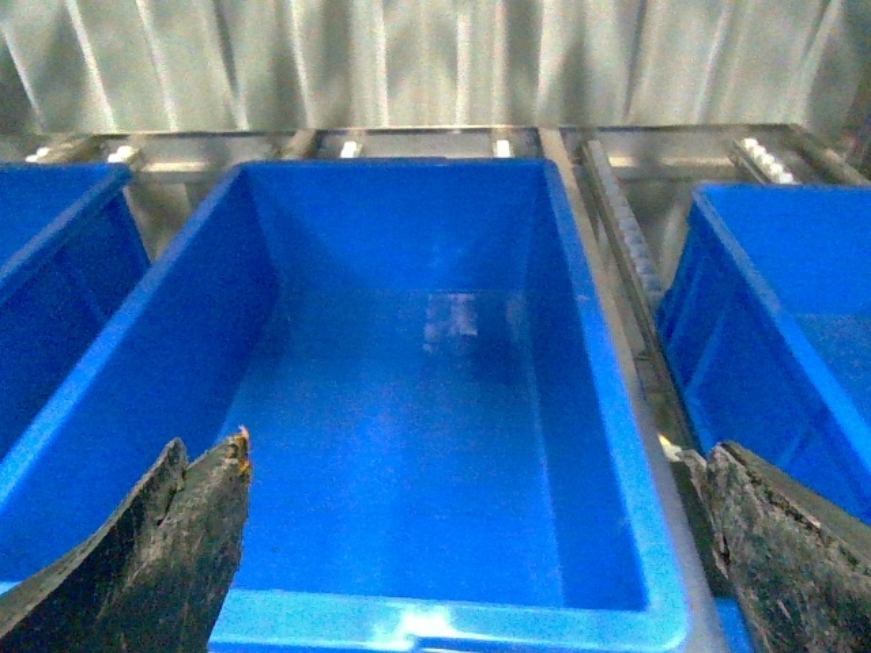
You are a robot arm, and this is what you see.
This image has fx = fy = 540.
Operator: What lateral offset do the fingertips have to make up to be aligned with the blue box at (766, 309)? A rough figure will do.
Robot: Right by 0.25 m.
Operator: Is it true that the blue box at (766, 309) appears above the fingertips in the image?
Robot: Yes.
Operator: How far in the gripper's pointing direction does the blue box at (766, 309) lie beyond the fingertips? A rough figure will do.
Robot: 0.30 m.
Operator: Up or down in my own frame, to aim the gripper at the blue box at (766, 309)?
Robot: Down.
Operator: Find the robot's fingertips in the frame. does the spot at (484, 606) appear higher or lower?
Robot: Lower.
